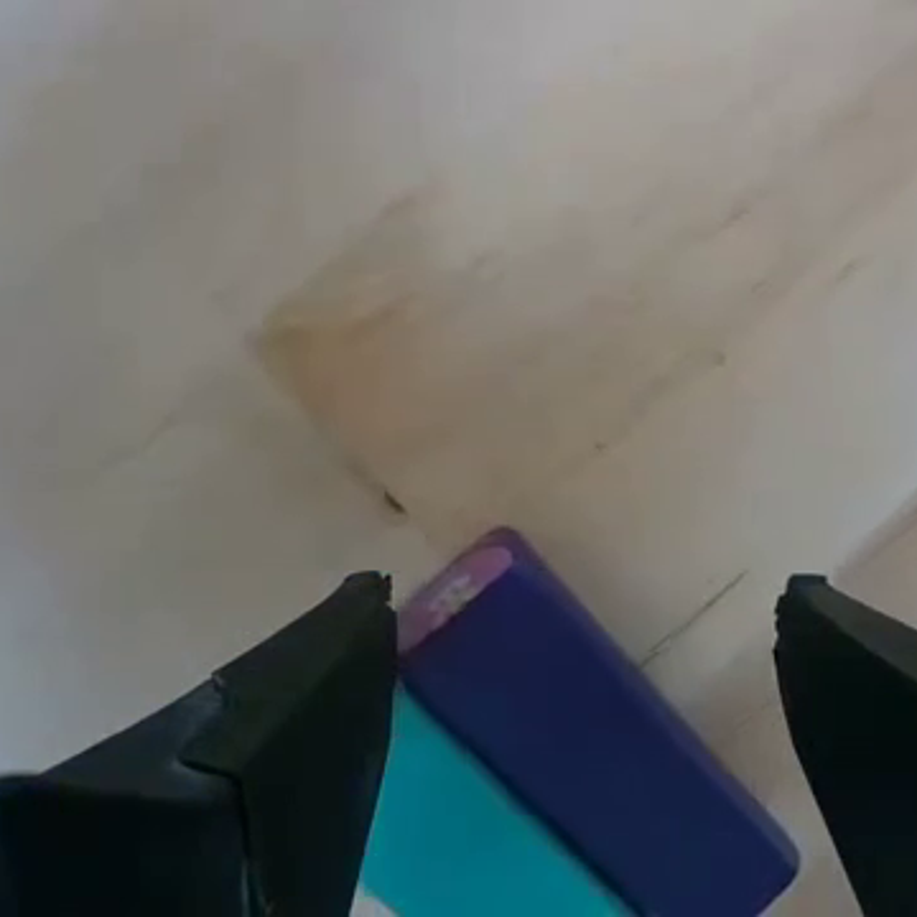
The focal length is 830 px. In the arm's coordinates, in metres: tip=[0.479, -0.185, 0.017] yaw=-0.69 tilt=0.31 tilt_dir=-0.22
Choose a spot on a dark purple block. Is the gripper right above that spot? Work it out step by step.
Dark purple block: pixel (520, 676)
Spot straight below the gripper: (570, 589)
Gap right in the picture: about -0.007 m
Gap up in the picture: about -0.011 m
Picture right, in the arm's axes = (cos(yaw), sin(yaw)) = (cos(-0.69), sin(-0.69)) = (0.771, -0.637)
Picture up, in the arm's axes = (-sin(yaw), cos(yaw)) = (0.637, 0.771)
Move = gap right * picture right + gap up * picture up = -0.007 * (0.771, -0.637) + (-0.011) * (0.637, 0.771) = (-0.012, -0.004) m
New position = tip + move = (0.479, -0.185) + (-0.012, -0.004) = (0.467, -0.189) m
Distance to move = sqrt((-0.012)^2 + (-0.004)^2) = 0.013 m
Lined up (within 0.02 m)? 0.013 < 0.02, so yes
